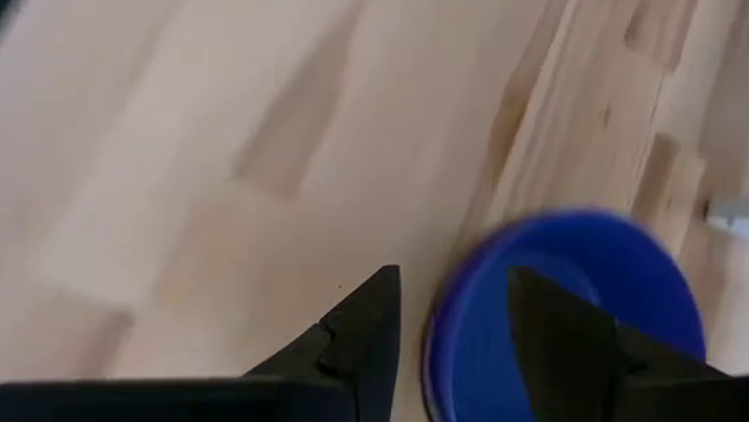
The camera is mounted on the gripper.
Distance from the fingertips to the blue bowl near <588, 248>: 11.0 cm.
